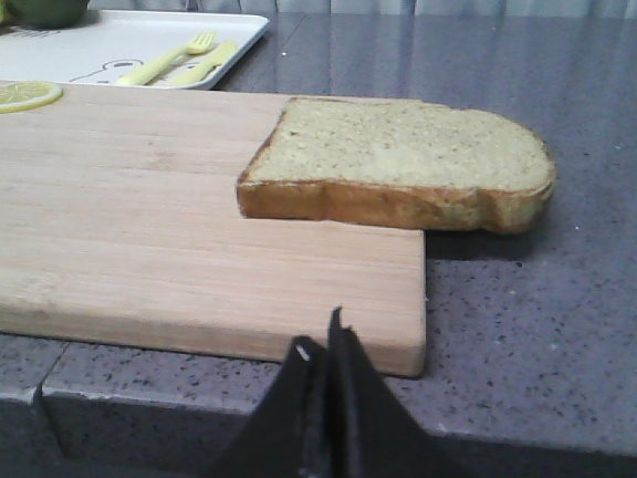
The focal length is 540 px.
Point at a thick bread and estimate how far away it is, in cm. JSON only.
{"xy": [465, 180], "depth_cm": 24.2}
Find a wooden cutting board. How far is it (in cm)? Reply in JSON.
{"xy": [108, 234], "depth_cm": 24.0}
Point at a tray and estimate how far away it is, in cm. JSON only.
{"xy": [93, 51], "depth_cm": 54.2}
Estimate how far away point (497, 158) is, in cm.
26.4
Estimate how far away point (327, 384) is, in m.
0.095
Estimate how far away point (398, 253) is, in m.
0.227
